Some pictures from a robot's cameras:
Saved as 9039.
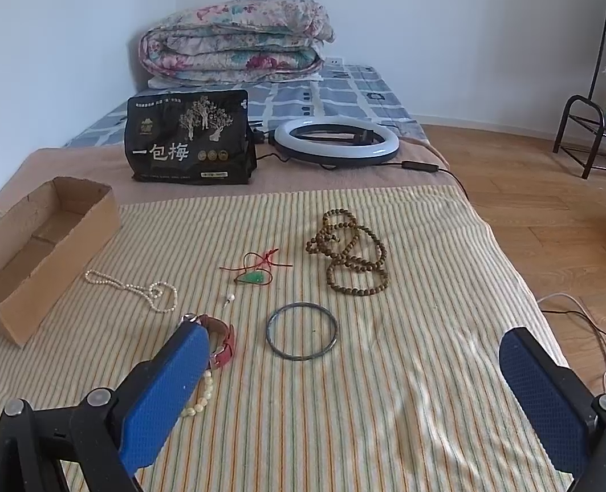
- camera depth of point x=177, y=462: 0.231 m
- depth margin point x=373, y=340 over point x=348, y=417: 0.065 m
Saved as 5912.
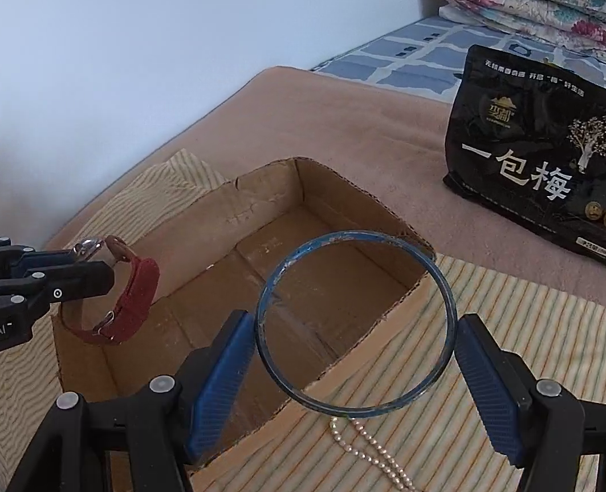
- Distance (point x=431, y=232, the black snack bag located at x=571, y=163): 0.146 m
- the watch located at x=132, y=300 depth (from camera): 0.154 m
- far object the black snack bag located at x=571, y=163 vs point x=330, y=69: point x=330, y=69
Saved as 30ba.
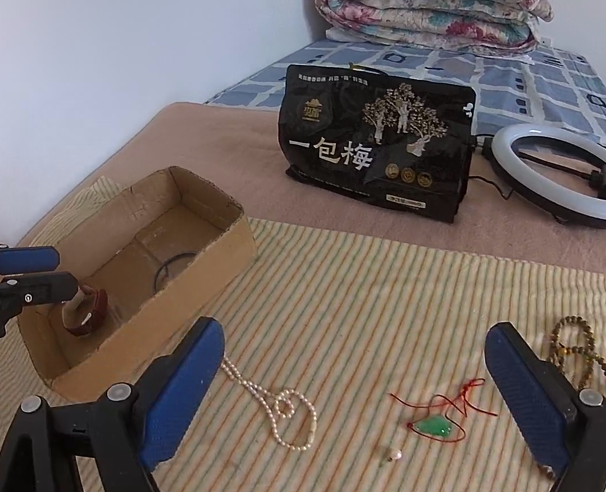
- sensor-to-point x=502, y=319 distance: 0.269 m
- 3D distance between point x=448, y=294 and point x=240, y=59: 0.825 m
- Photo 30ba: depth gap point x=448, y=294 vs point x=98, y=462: 0.248 m
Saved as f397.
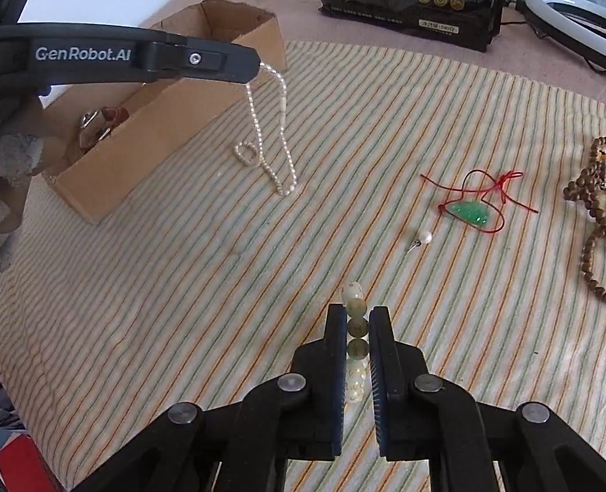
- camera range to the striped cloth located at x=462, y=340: 0.174 m
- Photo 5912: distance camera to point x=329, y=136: 0.432 m
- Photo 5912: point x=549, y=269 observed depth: 0.252 m
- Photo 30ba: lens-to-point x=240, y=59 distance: 0.839 m
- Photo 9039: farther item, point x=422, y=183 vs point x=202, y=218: point x=422, y=183
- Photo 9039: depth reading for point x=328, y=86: 1.183 m
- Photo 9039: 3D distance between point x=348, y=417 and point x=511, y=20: 1.994 m
